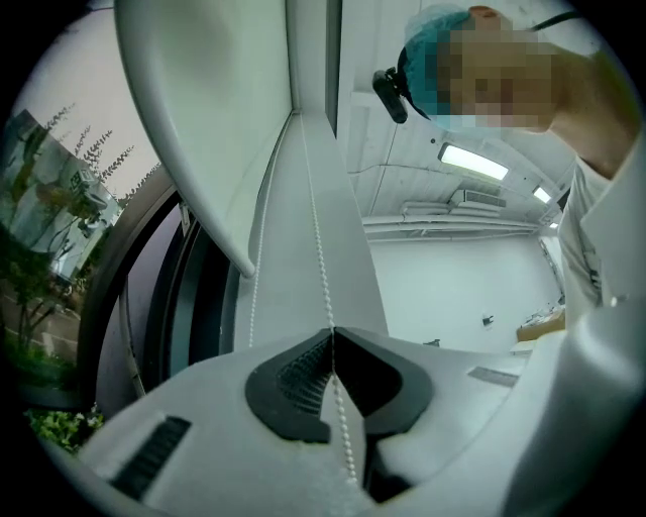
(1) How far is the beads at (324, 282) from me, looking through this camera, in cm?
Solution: 23.1 cm.
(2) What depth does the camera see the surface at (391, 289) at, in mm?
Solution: I'd say 1740 mm.
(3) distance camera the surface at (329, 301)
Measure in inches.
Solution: Depth: 8.6 in.
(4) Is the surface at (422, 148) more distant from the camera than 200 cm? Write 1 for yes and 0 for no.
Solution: 0
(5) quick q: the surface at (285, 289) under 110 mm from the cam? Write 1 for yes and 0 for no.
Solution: 0
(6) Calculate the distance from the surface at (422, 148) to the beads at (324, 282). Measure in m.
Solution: Looks like 1.828 m.
